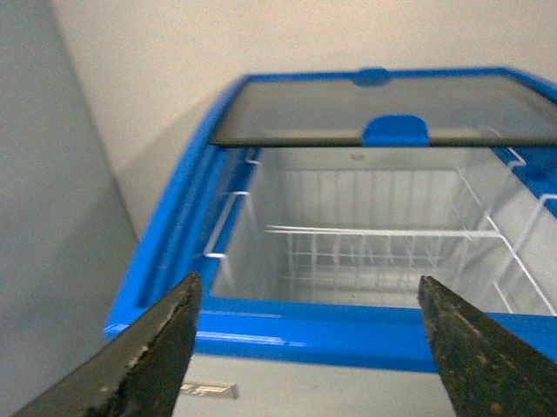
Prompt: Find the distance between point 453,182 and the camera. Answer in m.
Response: Roughly 0.722 m.

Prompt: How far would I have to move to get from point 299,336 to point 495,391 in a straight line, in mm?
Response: ~201 mm

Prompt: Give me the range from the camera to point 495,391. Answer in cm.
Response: Somewhere near 7.1 cm.

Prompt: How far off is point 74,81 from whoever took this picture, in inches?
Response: I'd say 29.2 in.

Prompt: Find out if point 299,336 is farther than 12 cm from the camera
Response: Yes.

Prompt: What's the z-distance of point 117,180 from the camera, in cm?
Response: 89.9 cm or so.

